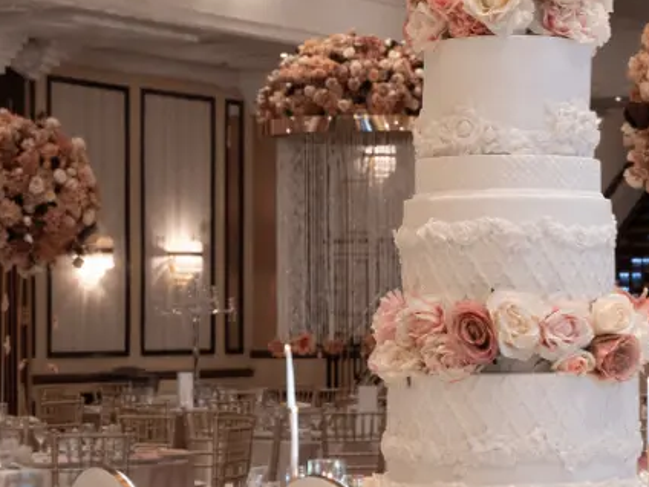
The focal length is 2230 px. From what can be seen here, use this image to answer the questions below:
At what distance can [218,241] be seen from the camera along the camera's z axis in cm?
2214

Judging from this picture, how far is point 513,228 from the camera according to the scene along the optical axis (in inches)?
123

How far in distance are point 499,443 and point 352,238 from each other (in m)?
9.26

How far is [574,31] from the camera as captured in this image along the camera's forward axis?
3207 millimetres

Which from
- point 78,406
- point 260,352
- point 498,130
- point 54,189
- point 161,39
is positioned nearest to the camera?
point 498,130

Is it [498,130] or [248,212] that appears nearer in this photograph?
[498,130]

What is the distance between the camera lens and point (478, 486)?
311 cm

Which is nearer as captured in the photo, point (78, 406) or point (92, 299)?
point (78, 406)

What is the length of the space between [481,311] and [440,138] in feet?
0.96

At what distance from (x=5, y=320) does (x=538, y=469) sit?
15.0m

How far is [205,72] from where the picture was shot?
71.4 ft

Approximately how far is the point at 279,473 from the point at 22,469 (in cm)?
126

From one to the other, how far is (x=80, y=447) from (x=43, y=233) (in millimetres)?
1862

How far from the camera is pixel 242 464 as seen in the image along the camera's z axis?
12.5 m

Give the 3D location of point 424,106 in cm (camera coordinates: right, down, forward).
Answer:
(15, -21, 335)

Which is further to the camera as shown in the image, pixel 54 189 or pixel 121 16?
pixel 121 16

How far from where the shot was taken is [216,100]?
2222 centimetres

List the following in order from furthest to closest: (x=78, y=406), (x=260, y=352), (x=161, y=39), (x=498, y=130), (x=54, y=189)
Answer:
1. (x=260, y=352)
2. (x=161, y=39)
3. (x=78, y=406)
4. (x=54, y=189)
5. (x=498, y=130)

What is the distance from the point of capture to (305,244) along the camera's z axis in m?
12.5

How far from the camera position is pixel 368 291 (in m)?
12.6

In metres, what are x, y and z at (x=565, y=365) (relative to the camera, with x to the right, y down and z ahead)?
(0.33, 0.17, 3.08)

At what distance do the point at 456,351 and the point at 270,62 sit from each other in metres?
17.2

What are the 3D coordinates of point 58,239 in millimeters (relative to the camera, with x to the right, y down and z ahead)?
(-1486, -21, 12687)
